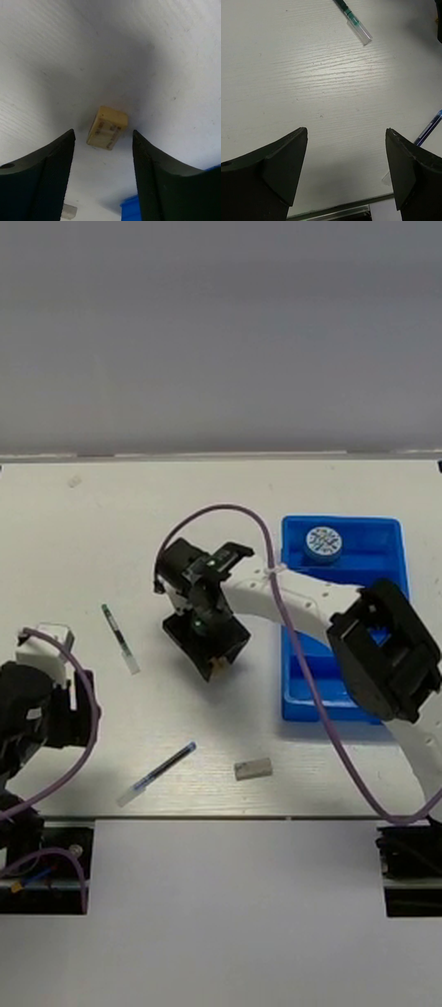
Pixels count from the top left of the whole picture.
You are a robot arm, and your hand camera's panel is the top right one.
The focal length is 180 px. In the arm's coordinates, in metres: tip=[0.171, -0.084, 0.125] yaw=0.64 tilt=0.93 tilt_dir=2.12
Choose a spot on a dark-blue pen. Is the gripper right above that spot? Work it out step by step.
Dark-blue pen: pixel (429, 128)
Where the gripper would land: (338, 126)
Error right in the image ~ 0.137 m
Error up in the image ~ -0.002 m
Image right, in the arm's axes = (cos(yaw), sin(yaw)) = (cos(0.64), sin(0.64)) = (0.802, 0.597)
Image up, in the arm's axes = (-sin(yaw), cos(yaw)) = (-0.597, 0.802)
Move = error right * image right + error up * image up = 0.137 * (0.802, 0.597) + (-0.002) * (-0.597, 0.802) = (0.111, 0.080) m
Goal = tip + move = (0.171, -0.084) + (0.111, 0.080) = (0.282, -0.004) m
Length of the move = sqrt(0.111**2 + 0.080**2) = 0.137 m
Lined up (within 0.02 m)? 0.137 >= 0.02, so no
